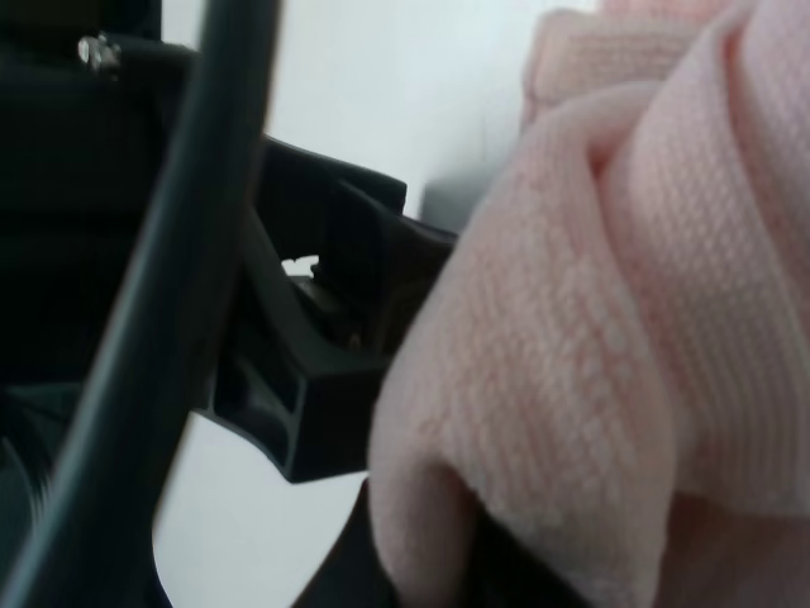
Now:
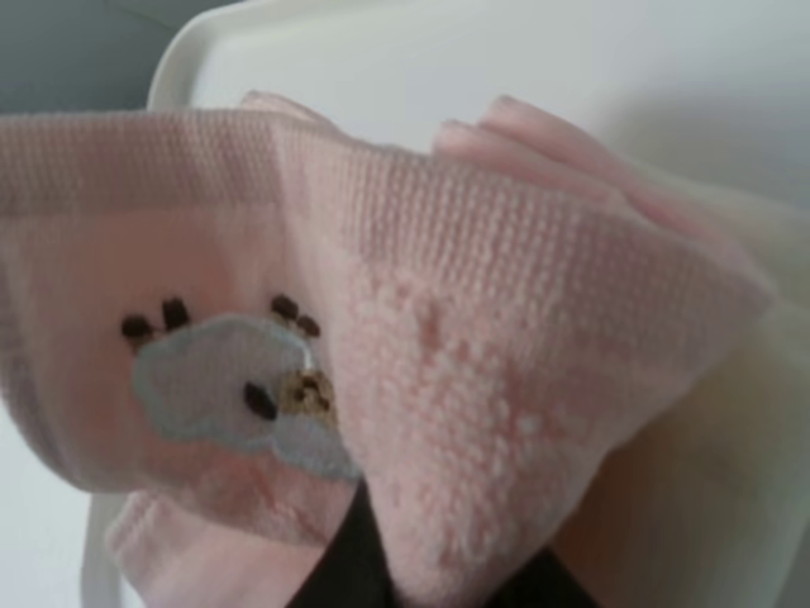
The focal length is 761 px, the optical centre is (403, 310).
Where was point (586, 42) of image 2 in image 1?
out of view
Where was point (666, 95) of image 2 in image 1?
out of view
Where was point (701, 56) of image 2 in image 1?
out of view
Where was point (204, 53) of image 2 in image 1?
out of view
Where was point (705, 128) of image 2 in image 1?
out of view
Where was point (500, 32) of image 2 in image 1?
out of view
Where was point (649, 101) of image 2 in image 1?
out of view
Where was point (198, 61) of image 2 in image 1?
out of view
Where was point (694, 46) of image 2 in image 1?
out of view
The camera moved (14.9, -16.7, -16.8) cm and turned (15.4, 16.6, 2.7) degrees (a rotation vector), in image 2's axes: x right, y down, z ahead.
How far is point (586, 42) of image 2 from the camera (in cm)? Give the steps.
Same point in image 1: out of view, so can't triangulate
Depth by eye ≈ 21.6 cm
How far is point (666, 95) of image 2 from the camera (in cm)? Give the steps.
Same point in image 1: out of view, so can't triangulate
Depth by eye ≈ 19.9 cm
